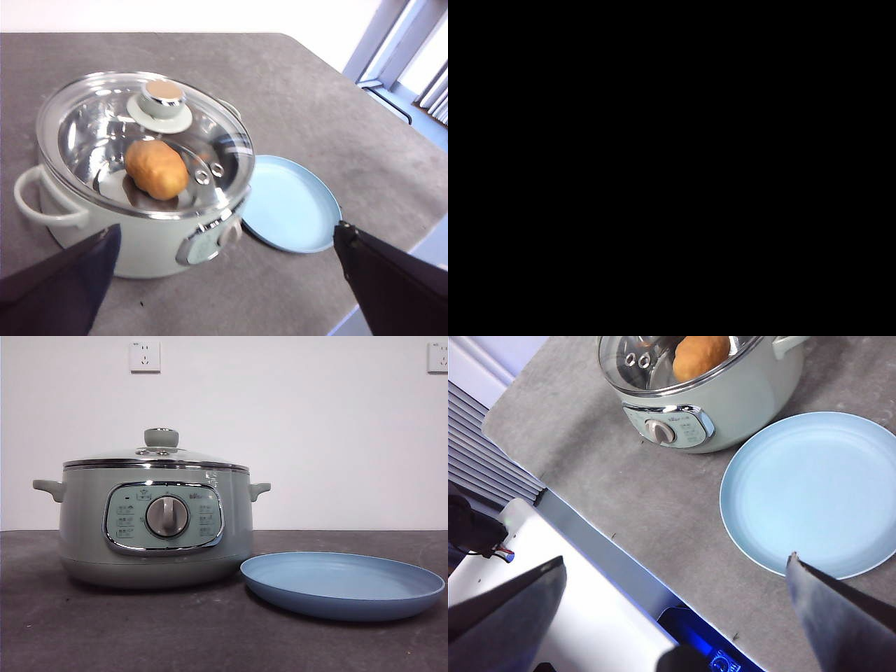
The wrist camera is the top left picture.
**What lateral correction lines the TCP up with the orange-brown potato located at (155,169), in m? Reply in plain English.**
The left-right offset of the orange-brown potato located at (155,169) with respect to the end effector is 0.087 meters left.

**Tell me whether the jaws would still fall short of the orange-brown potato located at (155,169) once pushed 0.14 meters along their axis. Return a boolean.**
true

